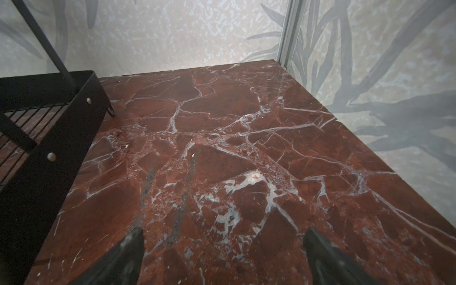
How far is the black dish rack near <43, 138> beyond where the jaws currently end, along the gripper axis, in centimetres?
About 7.2cm
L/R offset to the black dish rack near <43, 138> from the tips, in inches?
Left: 6.6in
